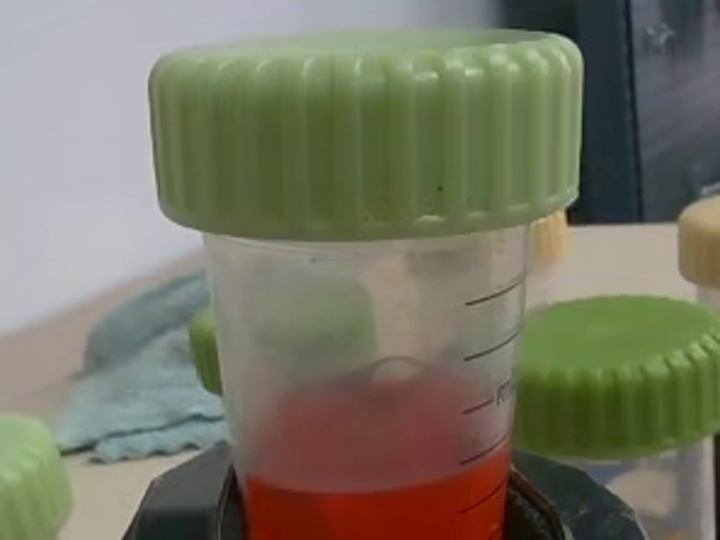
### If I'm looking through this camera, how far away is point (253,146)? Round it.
7cm

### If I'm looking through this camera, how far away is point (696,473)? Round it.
13cm

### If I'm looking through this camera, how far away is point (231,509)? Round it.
8cm

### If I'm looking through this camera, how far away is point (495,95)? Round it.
7cm

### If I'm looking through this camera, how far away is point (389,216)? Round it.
7cm

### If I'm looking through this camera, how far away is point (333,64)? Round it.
6cm

